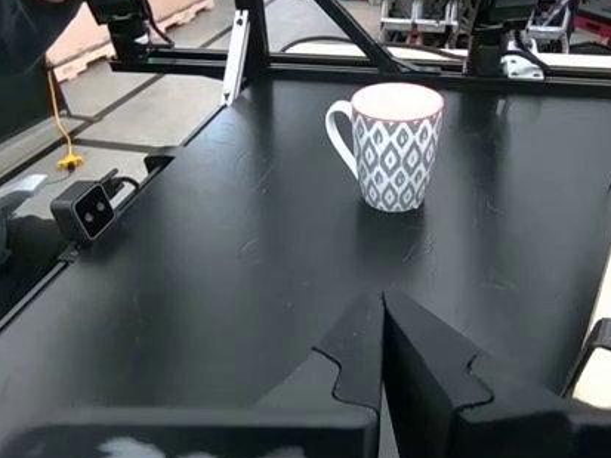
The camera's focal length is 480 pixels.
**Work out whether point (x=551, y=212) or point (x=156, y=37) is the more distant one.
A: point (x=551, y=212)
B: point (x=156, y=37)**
B

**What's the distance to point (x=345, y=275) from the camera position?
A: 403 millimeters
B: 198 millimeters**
A

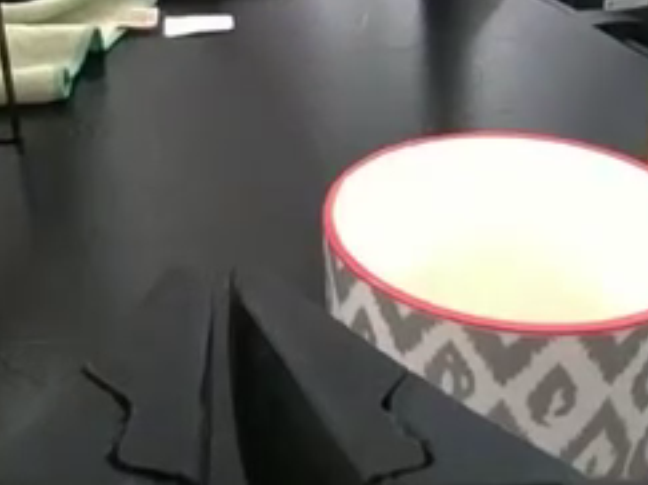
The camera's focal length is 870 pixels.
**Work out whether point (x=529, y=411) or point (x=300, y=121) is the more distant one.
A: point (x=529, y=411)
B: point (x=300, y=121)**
B

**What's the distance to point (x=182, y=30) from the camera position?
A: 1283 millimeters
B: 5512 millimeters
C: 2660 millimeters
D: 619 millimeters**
D

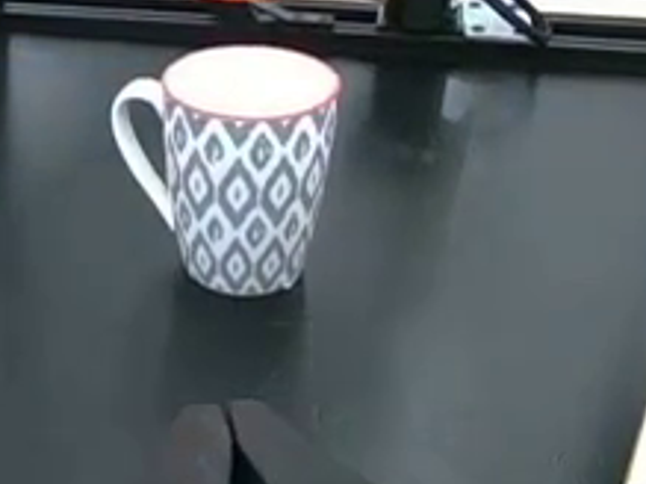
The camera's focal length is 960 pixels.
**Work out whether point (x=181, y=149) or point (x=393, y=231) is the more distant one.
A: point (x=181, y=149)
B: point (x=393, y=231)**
B

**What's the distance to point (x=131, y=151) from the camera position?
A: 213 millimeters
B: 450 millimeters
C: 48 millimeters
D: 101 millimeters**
B

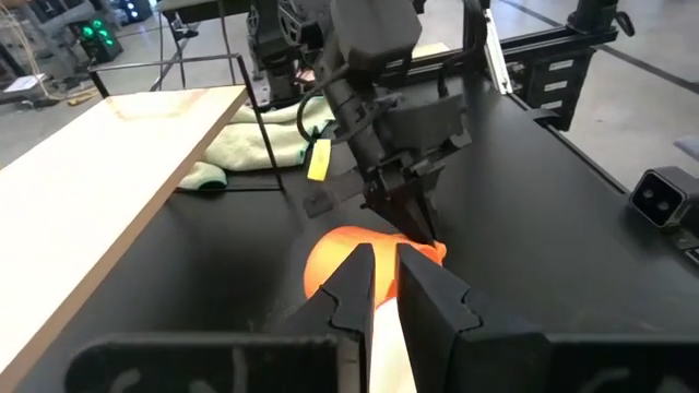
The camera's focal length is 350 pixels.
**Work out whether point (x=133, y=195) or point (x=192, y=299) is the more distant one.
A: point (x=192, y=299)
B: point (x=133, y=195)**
A

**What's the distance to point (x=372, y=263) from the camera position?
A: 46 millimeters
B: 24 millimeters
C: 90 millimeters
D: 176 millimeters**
C

